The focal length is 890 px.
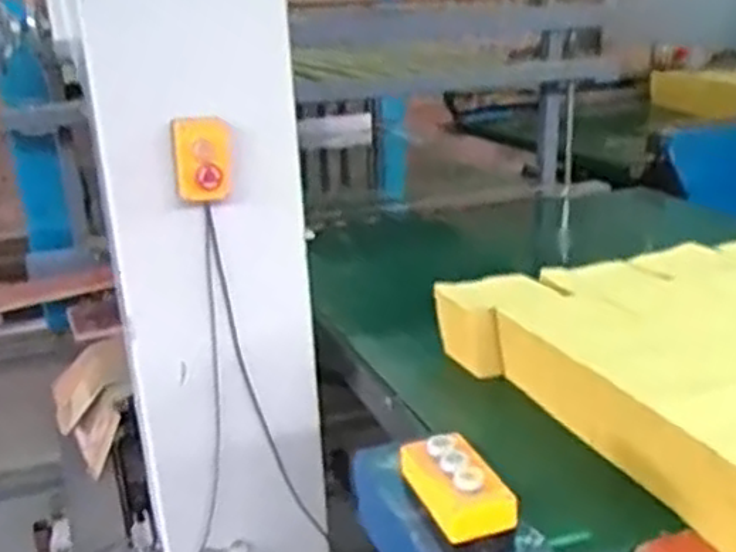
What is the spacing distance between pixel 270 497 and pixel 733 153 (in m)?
1.874

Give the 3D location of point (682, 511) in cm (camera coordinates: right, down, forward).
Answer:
(34.5, 25.9, 96.4)

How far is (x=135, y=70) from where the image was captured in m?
1.286

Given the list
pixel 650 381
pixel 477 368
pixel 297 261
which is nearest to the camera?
pixel 650 381

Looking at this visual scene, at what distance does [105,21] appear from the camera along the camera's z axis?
125.7 cm

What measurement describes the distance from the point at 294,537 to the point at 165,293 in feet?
1.682

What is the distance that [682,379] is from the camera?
1.024 meters

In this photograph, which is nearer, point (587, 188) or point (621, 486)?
point (621, 486)

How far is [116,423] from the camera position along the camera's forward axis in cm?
160.7

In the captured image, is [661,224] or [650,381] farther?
[661,224]

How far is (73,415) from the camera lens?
171.5cm

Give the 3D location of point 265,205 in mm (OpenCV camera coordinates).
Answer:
(-158, -107, 1382)

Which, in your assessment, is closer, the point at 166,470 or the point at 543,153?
the point at 166,470

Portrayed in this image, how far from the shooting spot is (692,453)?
907 mm

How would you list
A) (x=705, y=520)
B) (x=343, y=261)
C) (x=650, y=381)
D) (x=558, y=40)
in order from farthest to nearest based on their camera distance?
(x=558, y=40) > (x=343, y=261) > (x=650, y=381) > (x=705, y=520)

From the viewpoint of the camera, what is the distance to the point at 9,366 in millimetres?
2347

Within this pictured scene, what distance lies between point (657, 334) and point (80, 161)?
150.0 centimetres

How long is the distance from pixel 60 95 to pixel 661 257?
1.328 meters

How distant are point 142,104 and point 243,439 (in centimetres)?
54.8

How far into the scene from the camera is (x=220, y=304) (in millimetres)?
1387

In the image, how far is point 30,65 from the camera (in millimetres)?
1842

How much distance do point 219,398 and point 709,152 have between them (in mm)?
1870

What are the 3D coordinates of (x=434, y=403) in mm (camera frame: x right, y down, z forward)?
(96, 186, 1283)
